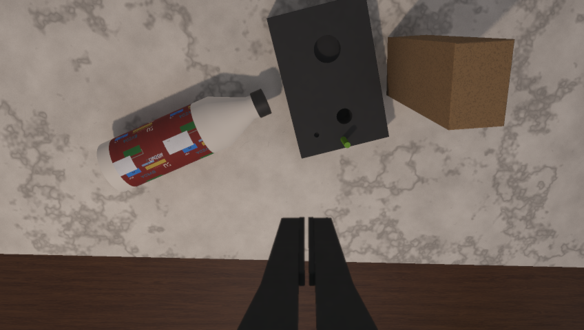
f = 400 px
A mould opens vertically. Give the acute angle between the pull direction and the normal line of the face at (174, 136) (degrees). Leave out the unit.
18
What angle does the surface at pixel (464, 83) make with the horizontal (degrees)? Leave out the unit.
0
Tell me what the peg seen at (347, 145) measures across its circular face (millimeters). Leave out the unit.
7
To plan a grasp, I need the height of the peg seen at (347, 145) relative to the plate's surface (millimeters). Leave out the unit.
25
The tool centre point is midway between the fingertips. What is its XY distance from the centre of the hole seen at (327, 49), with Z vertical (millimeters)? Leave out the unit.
65
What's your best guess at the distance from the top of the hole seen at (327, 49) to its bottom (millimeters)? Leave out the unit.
10
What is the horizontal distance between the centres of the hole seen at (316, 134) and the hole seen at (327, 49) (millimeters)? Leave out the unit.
96
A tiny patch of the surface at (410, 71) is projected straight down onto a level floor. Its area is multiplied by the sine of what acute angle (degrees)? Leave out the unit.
0
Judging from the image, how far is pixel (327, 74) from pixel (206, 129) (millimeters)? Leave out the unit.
144
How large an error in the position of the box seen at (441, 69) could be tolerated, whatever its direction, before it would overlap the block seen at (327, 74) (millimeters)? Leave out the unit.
12
